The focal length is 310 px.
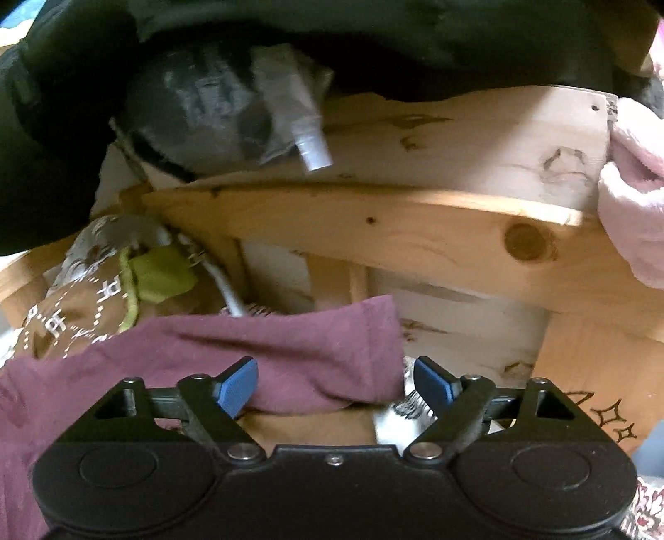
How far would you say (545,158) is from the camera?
5.34 inches

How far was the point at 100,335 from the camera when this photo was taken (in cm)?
24.7

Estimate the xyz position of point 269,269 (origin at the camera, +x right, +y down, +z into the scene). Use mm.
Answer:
(-74, -19, 339)

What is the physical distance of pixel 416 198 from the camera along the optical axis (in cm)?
17.1

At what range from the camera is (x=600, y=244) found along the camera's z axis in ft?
0.362

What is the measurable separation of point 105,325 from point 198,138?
0.762 ft

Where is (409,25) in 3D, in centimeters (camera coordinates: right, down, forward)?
(2.8, -10.0, 8.5)

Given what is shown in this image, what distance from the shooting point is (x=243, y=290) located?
1.264ft

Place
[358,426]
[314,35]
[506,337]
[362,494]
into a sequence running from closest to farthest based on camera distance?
[362,494]
[314,35]
[358,426]
[506,337]

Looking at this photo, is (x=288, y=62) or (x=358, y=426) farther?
(x=358, y=426)

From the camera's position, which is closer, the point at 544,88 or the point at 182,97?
the point at 544,88

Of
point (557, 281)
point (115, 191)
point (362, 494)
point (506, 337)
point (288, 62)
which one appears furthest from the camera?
point (115, 191)

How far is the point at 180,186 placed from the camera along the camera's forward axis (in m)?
0.397

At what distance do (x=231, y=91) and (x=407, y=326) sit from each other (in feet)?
0.721

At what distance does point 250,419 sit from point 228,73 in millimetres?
209

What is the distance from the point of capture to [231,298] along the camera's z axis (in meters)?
0.325

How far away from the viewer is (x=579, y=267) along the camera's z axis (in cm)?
12.2

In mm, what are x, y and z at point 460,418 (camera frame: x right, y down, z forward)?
(31, 33, 68)

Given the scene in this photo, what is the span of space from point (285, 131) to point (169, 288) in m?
0.256

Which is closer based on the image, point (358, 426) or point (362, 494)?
point (362, 494)

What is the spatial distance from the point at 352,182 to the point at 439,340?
0.147 meters

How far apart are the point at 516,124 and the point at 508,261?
0.080 meters

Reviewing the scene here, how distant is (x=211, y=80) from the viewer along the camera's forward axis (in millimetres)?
126
